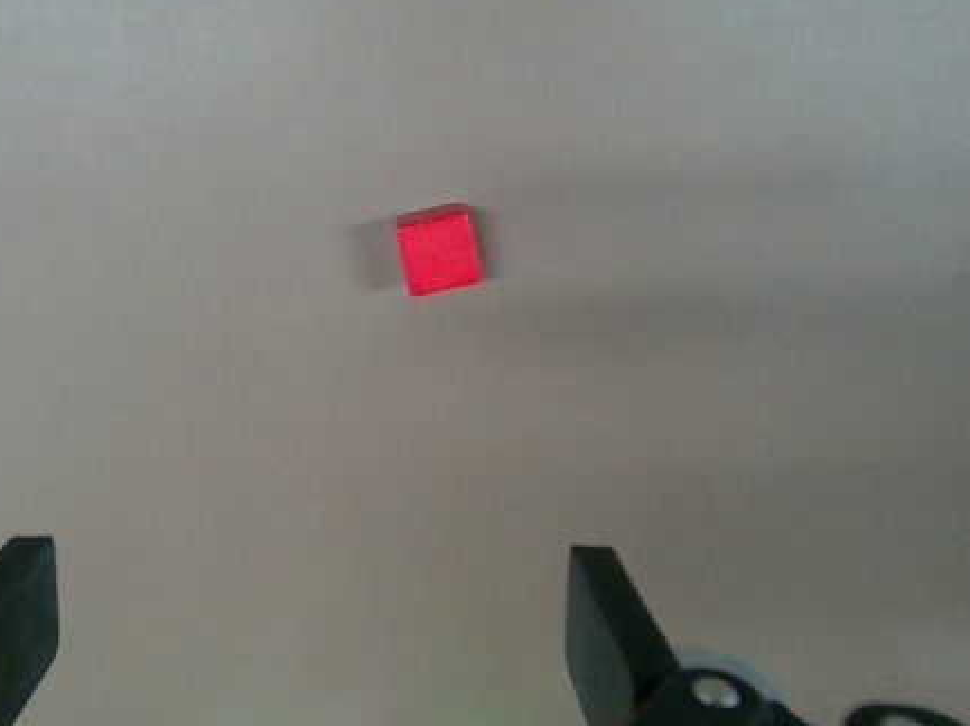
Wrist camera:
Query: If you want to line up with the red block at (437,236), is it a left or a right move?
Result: right
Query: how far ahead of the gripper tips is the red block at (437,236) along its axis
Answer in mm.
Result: 422 millimetres
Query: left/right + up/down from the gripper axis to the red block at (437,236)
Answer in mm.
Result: 56 millimetres right, 48 millimetres up
